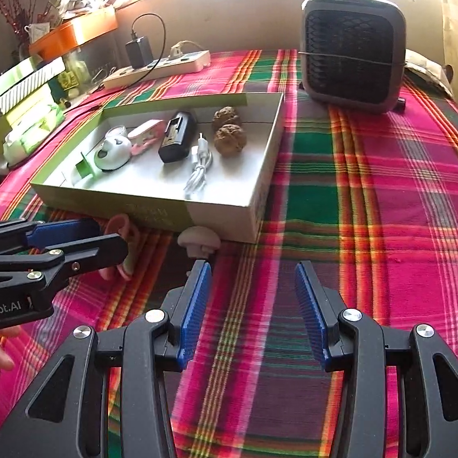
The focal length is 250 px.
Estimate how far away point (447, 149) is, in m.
0.20
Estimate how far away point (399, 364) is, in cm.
6.1
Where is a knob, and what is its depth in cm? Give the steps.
Pixel: (198, 240)
Endpoints: (188, 228), (210, 255)
Apparent size = √((210 - 188)² + (255 - 228)²) = 35 px
True size ≈ 2.0 cm
Depth = focal length · true size / apparent size = 250 · 2.0 / 35 = 14.3 cm
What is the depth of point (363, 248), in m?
0.15
